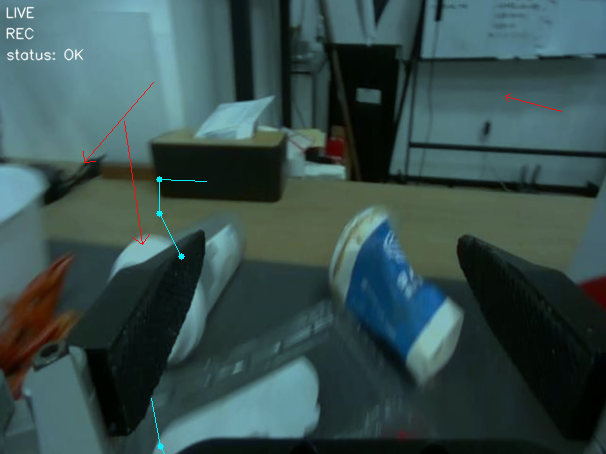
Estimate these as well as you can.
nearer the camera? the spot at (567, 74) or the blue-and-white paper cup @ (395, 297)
the blue-and-white paper cup @ (395, 297)
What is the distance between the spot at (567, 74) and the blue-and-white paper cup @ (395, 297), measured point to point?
around 2675 millimetres
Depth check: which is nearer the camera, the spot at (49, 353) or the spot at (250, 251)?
the spot at (49, 353)
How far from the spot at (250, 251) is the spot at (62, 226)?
around 309 millimetres
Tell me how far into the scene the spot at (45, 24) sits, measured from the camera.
around 593 millimetres
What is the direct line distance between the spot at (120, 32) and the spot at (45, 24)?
around 193 millimetres
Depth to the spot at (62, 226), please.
around 479 millimetres
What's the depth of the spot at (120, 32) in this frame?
around 538 millimetres
